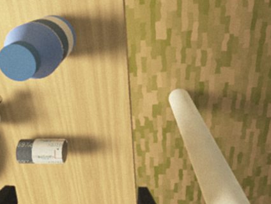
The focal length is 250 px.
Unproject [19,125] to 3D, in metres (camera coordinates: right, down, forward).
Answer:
(-0.161, 0.032, 0.344)

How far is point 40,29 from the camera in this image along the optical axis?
0.704 ft

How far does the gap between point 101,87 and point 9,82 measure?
0.118 m

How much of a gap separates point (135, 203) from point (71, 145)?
143 mm

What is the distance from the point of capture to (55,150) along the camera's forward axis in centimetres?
32.7

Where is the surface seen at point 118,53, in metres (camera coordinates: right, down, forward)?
(-0.020, -0.058, 0.307)

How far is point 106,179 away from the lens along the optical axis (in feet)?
1.268

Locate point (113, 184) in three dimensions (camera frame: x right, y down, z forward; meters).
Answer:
(-0.034, 0.128, 0.391)

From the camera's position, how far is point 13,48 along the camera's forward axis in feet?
0.619

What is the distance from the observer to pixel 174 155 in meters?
1.276

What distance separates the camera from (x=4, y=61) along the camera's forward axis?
0.193m

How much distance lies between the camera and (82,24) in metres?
0.291

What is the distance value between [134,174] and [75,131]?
111mm

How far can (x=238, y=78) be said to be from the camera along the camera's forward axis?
1117mm

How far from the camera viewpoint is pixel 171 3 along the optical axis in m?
0.982

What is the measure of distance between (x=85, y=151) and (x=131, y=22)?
2.466 feet
